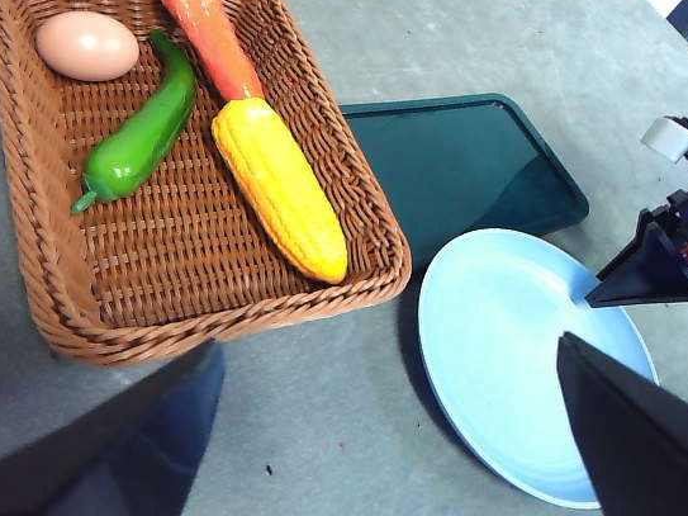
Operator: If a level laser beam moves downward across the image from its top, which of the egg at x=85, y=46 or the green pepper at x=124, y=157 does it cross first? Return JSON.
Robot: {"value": "the egg"}
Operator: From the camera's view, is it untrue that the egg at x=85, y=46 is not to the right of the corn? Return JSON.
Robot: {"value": "no"}
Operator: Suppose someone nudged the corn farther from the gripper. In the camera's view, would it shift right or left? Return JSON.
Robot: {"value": "left"}
